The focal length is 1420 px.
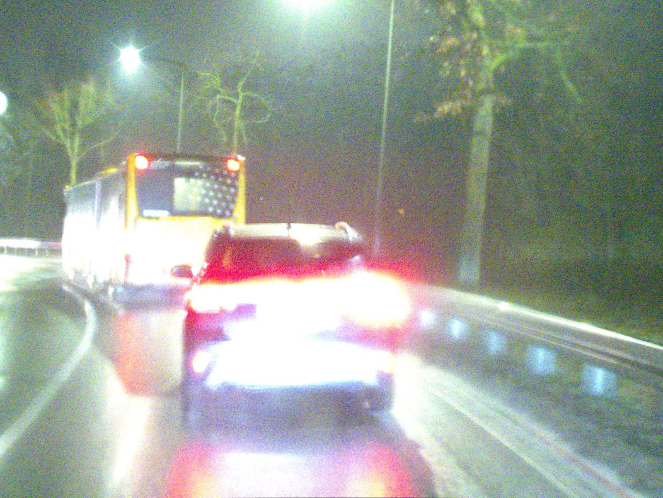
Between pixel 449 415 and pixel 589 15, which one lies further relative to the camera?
pixel 589 15

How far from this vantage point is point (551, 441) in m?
10.3

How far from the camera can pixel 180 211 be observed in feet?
93.8

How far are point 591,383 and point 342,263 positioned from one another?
4.17 meters

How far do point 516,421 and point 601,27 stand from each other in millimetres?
8788

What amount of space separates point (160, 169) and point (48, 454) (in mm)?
19303

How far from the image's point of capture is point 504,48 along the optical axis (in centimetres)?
1936

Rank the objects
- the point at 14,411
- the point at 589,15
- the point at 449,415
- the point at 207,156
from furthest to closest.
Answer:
the point at 207,156
the point at 589,15
the point at 14,411
the point at 449,415

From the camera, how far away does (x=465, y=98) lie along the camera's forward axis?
20579mm

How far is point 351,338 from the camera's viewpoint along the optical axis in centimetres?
1048

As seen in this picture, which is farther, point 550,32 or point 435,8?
point 435,8

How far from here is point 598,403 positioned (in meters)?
12.0

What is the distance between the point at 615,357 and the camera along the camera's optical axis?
10.9m

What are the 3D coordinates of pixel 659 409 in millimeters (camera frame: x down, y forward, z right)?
(1287, 11450, 2650)

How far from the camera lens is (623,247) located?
3101 cm

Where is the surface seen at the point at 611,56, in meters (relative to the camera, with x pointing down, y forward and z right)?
(-2.53, 18.81, 3.71)

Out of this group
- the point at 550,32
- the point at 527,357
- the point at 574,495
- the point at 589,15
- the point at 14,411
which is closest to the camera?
the point at 574,495

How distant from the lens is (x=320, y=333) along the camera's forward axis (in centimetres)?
1048

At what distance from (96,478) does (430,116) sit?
13.3 m

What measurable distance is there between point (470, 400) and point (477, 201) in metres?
7.55

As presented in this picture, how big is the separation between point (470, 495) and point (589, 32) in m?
11.8

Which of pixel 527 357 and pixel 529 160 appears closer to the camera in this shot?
pixel 527 357

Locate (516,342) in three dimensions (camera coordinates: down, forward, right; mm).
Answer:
(1049, 16014, 2093)
